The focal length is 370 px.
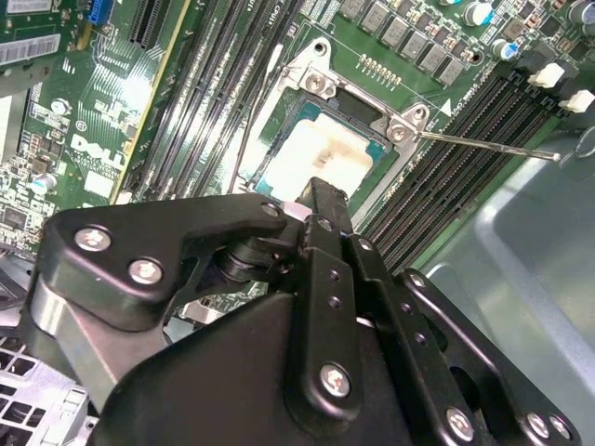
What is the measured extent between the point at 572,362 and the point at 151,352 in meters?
0.145

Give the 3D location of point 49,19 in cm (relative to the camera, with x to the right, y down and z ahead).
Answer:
(-8.3, -6.8, 12.2)

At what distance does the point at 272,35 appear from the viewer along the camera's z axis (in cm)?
15.8

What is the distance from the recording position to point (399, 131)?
176 mm

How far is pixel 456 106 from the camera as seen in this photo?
175 mm

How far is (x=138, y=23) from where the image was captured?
0.147 m

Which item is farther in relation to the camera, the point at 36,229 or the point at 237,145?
the point at 36,229

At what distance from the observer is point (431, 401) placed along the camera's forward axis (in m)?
0.068

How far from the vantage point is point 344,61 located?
0.164m

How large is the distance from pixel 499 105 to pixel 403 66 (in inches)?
1.95

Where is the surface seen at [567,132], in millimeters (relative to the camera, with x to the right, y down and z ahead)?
(133, -43, 178)

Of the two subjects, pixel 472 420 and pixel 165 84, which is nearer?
pixel 472 420

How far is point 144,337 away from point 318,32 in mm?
142

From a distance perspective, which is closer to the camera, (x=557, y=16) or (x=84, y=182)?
(x=557, y=16)

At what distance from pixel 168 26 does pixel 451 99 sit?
5.19 inches

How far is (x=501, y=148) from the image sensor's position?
0.180 meters

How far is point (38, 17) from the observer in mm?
117
